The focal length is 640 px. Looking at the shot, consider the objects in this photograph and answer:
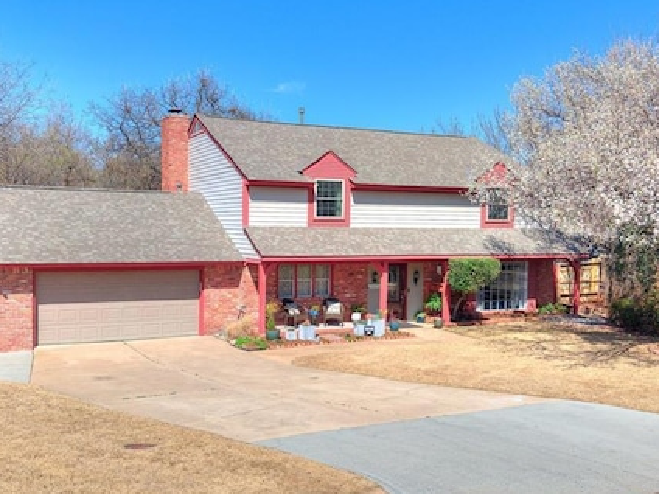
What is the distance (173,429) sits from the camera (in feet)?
29.2

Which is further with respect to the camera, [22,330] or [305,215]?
[305,215]

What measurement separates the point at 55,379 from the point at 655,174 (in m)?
13.5

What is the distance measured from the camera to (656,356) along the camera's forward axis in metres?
15.5

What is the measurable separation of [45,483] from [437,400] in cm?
676

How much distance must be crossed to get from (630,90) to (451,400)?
11.3m

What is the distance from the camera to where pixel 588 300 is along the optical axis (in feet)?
81.7

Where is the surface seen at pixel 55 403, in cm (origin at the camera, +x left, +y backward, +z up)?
(457, -1036, -260)

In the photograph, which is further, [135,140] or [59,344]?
[135,140]

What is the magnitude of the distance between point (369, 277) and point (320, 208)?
9.05ft

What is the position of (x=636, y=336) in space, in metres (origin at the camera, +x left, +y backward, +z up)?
(-8.71, -18.67, -2.57)

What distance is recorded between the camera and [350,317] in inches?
801

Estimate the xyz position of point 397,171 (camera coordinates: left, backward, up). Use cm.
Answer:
(-222, -2172, 248)

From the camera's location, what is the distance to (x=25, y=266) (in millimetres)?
15532

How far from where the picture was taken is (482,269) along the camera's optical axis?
20.2 m

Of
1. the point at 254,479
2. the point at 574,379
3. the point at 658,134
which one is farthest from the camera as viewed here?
the point at 658,134

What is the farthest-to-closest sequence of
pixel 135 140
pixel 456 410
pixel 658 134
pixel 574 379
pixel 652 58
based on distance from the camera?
pixel 135 140 > pixel 652 58 > pixel 658 134 > pixel 574 379 > pixel 456 410

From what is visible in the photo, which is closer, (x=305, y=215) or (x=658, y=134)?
(x=658, y=134)

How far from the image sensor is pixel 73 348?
1604cm

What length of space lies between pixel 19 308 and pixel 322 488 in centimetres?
1203

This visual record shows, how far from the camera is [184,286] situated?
18373 millimetres

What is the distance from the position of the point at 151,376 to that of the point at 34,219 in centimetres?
732

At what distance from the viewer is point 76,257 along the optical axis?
1633 cm
